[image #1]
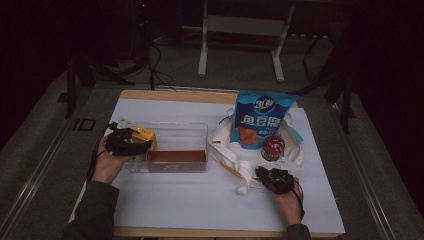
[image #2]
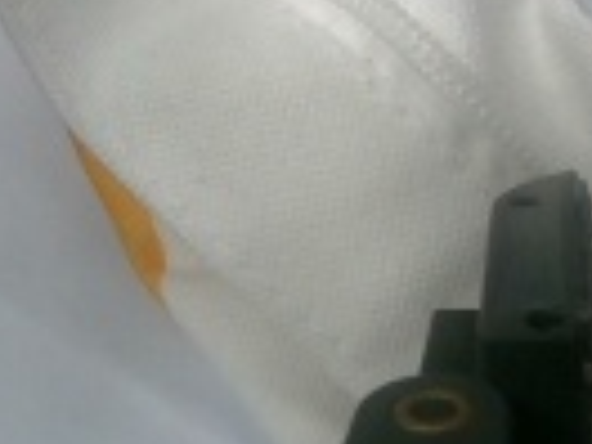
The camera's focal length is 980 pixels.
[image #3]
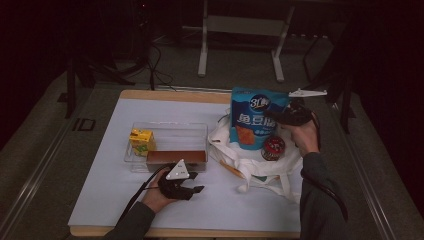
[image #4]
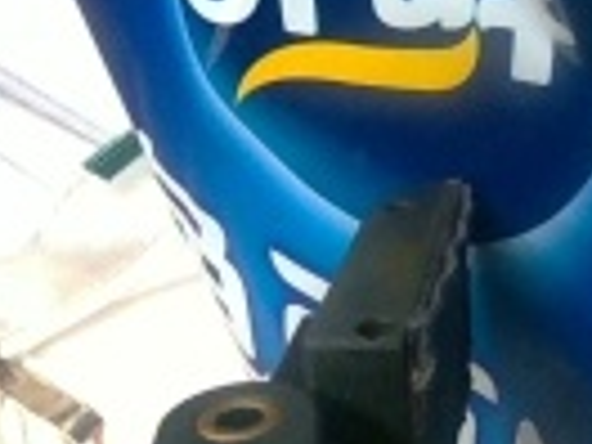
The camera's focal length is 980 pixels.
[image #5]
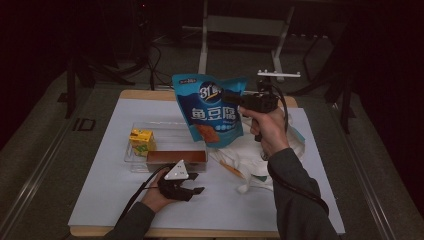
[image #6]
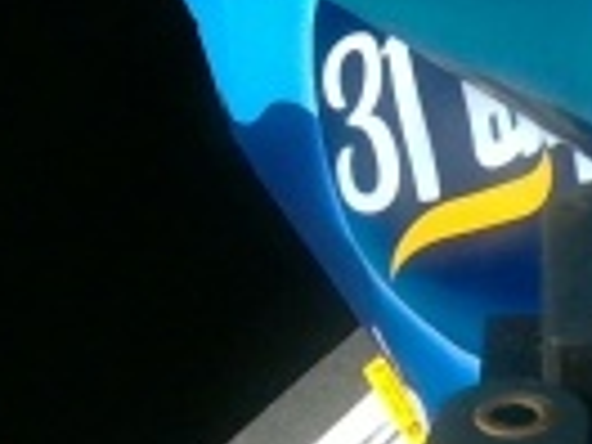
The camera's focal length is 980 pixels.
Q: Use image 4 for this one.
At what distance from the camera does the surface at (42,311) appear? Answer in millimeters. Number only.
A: 266
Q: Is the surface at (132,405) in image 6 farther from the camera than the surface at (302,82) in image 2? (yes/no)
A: Yes
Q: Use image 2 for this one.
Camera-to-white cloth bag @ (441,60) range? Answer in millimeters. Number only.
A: 102
